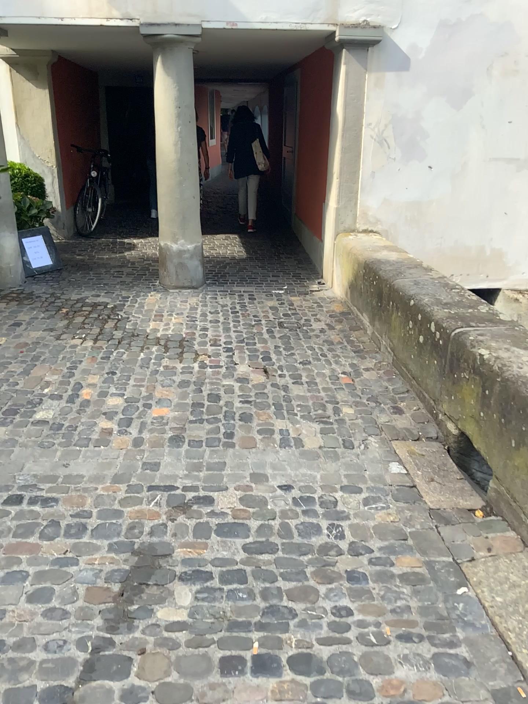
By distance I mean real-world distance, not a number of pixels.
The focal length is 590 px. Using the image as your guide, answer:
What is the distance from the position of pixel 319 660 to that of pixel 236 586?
16.0 inches

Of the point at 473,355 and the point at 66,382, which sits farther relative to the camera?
the point at 66,382

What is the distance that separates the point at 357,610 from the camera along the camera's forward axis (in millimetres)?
2025

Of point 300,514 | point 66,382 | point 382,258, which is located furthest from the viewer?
point 382,258

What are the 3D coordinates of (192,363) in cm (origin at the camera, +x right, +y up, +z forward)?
(-48, -13, 398)

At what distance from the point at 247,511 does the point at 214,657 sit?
2.42 feet

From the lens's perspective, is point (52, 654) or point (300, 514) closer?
point (52, 654)

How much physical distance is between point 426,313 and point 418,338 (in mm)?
169

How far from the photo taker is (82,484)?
2.65 m

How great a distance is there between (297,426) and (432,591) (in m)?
1.27

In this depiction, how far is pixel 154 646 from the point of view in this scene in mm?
1839

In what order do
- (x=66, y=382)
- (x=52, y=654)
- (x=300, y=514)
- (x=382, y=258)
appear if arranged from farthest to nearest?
(x=382, y=258) > (x=66, y=382) > (x=300, y=514) > (x=52, y=654)

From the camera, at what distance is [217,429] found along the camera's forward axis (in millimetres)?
3178

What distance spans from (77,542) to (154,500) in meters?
0.38

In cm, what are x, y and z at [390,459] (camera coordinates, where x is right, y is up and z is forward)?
(65, -59, 298)

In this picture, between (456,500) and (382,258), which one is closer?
(456,500)

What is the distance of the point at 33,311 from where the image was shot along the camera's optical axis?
4.96 meters

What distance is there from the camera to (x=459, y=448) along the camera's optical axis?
329cm

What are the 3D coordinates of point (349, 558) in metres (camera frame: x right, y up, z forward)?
(0.34, -0.83, 2.27)

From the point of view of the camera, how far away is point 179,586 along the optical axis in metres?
2.09

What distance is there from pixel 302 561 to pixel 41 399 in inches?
76.9

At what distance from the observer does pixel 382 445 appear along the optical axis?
3098 mm

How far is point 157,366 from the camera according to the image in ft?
12.9
